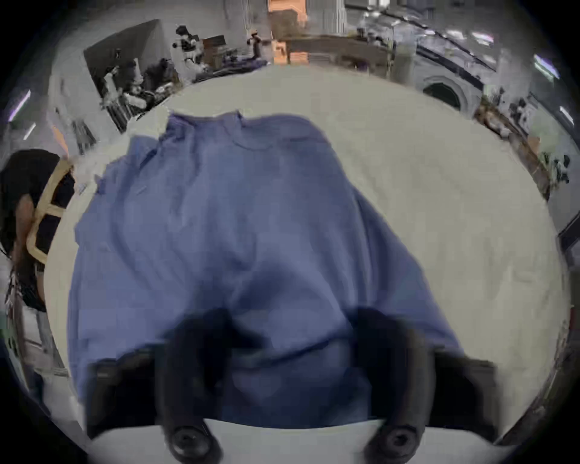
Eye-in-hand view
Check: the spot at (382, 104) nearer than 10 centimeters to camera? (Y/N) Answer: N.
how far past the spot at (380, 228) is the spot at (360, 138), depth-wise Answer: Close to 3.6 centimeters.
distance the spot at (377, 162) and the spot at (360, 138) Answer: ~4.9 centimeters
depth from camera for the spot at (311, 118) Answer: 21.9 centimeters or so.
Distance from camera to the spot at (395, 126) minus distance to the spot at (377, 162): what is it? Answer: 5.0 centimeters farther.
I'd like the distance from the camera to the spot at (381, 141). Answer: Somewhere near 19.2 centimeters.
